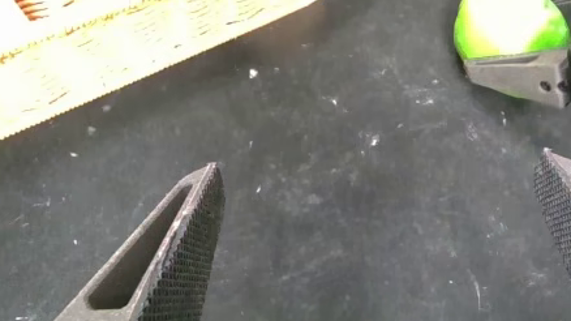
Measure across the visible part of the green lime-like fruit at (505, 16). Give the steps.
Actual size ≈ 6.2 cm
Endpoints: (456, 22), (558, 10)
Size in pixels = sqrt((558 - 456)^2 + (22 - 10)^2) = 103 px
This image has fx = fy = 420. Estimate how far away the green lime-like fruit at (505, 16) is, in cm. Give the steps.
Distance = focal length * actual size / size in pixels = 420 * 6.2 / 103 = 25.3 cm
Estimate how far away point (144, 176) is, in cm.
24.7
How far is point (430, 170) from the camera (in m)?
0.280
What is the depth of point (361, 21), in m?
0.305
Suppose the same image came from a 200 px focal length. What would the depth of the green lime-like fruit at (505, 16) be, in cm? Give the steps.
Distance = focal length * actual size / size in pixels = 200 * 6.2 / 103 = 12.0 cm
